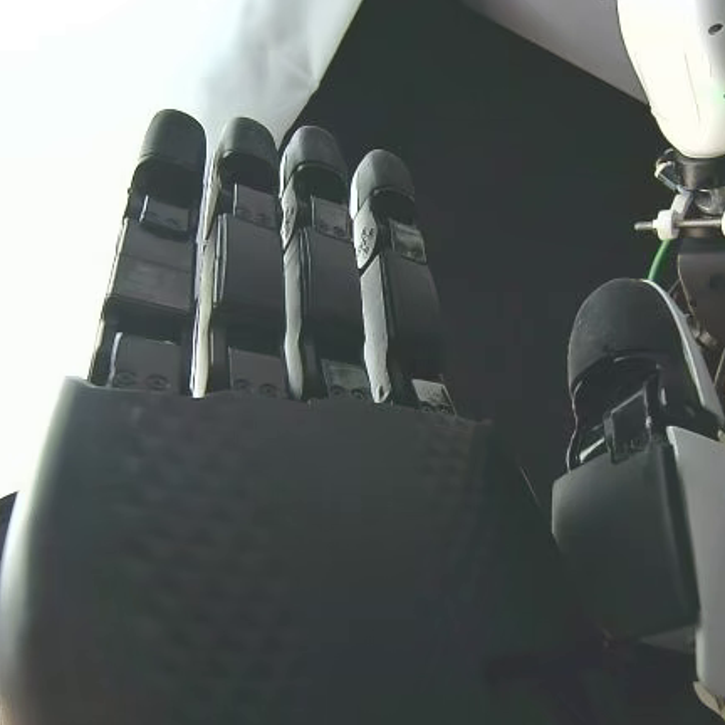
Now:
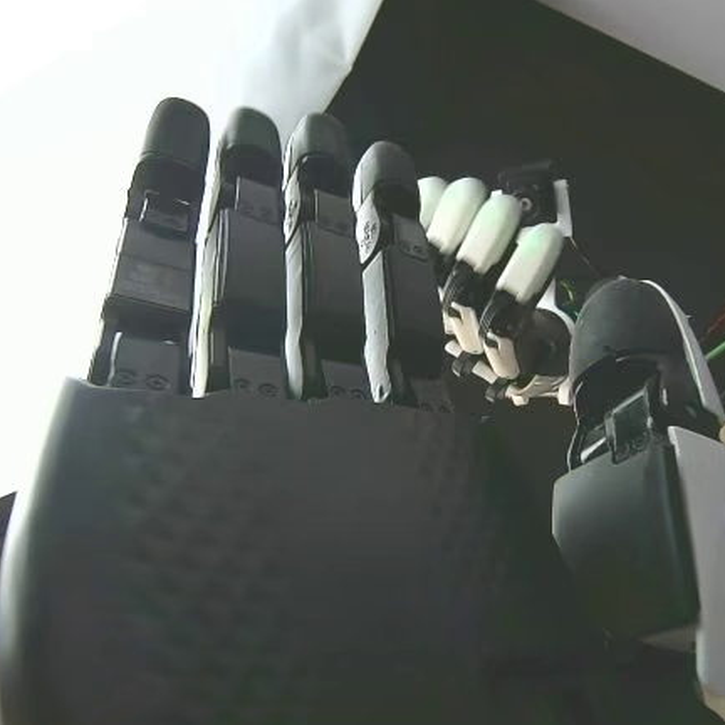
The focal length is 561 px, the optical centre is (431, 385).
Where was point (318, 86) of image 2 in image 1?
[285, 102]
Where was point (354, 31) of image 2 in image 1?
[322, 49]
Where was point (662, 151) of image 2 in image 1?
[615, 173]
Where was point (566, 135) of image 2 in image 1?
[525, 155]
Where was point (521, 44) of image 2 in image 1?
[481, 65]
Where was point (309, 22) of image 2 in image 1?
[276, 38]
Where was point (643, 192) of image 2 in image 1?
[598, 211]
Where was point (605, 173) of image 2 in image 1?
[561, 193]
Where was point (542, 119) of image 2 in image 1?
[502, 139]
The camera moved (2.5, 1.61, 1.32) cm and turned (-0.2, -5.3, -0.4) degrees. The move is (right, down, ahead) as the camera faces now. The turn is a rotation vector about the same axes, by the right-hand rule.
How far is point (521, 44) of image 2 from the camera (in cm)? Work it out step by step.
In image 1: (481, 65)
Lens distortion: small
Without the rotation = (481, 65) rotated by (0.2, 5.3, 0.4) degrees = (536, 59)
Parallax in x = 536 - 521 = 15 px
Pixels from centre = 536 - 431 = 105 px
Depth = (focal length * move right - pixels from centre * move ahead) / parallax = (561 * 2.5 - 105 * 1.32) / 15 = (1402.5 - 138.6) / 15 = 1263.9 / 15 = 84.3 cm
